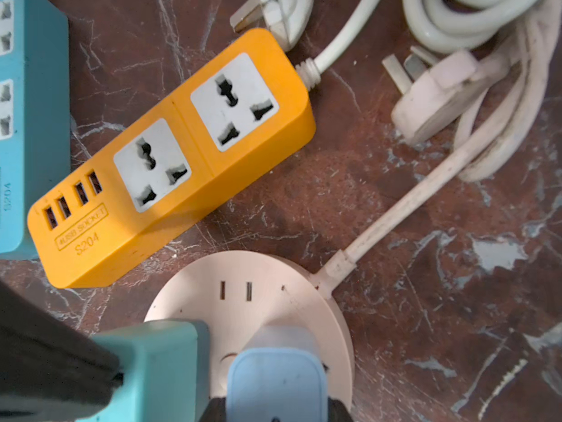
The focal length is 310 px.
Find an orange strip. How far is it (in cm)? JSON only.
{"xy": [177, 160], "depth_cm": 14.8}
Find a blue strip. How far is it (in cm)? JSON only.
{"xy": [9, 118], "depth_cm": 17.7}
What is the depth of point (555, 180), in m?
0.14
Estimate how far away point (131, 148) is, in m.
0.15
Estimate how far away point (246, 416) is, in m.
0.08
